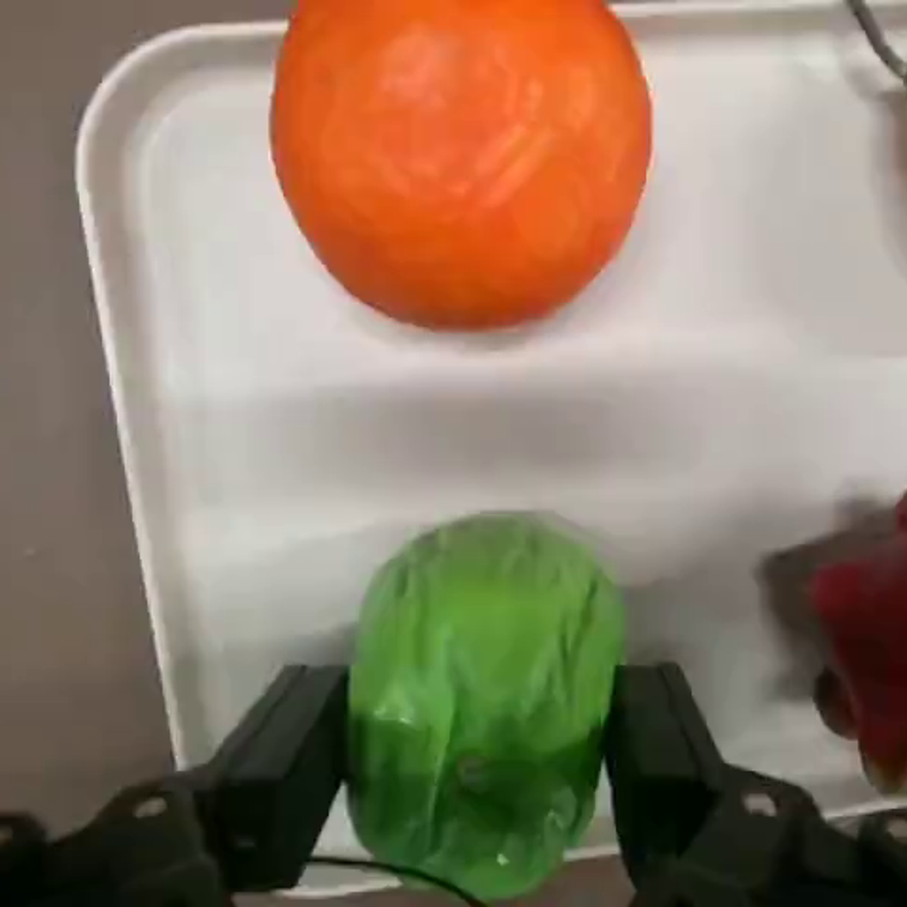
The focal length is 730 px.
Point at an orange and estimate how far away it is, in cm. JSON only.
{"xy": [463, 140], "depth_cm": 11.5}
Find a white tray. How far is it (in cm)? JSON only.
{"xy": [787, 354], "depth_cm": 19.8}
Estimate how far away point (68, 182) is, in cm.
17.4
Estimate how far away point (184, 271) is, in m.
0.18
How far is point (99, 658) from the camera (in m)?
0.19
